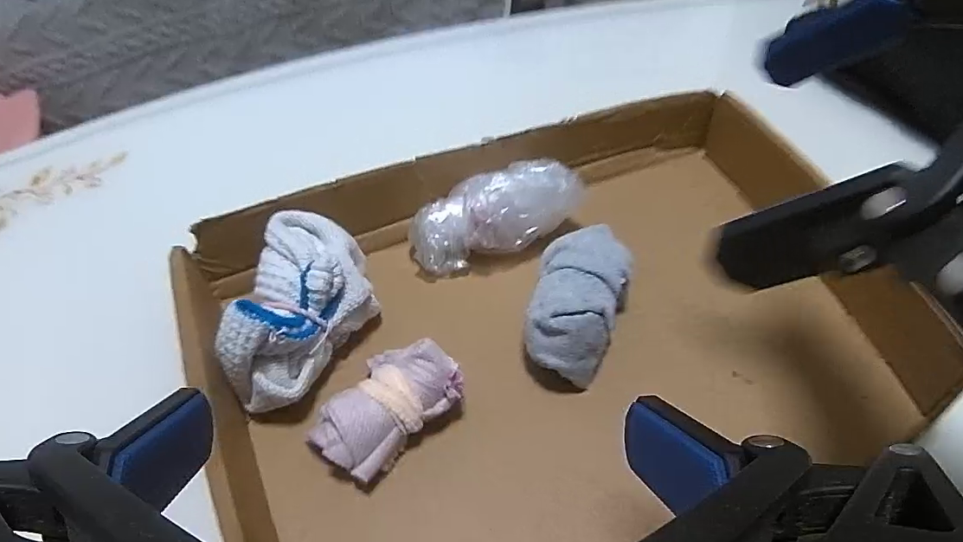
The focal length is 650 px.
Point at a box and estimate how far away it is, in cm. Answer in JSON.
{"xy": [884, 325], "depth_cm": 27.8}
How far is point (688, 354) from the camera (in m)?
0.292
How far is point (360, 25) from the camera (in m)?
1.152
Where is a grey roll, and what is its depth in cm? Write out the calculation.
Location: (577, 305)
Endpoints: (534, 288), (616, 315)
Apparent size = sqrt((616 - 534)^2 + (315 - 288)^2) = 86 px
Real size ≈ 3.8 cm
Distance from the camera = focal length * real size / apparent size = 650 * 3.8 / 86 = 28.7 cm
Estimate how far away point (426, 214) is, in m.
0.322
